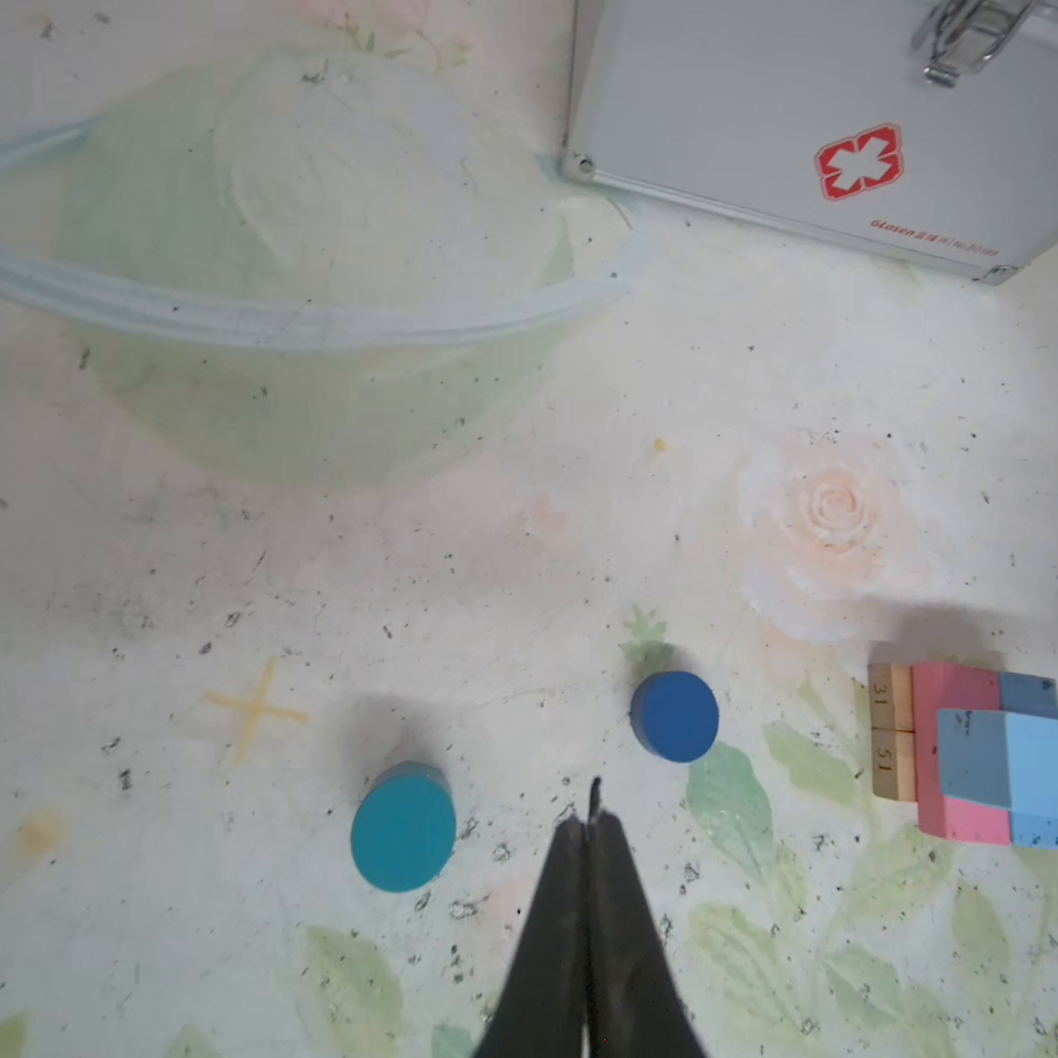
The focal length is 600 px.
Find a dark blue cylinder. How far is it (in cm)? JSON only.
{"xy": [672, 717], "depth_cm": 21.8}
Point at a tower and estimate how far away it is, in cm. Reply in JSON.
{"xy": [1005, 757], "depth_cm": 19.7}
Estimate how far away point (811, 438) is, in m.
0.281
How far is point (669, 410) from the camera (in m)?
0.266
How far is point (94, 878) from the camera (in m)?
0.180
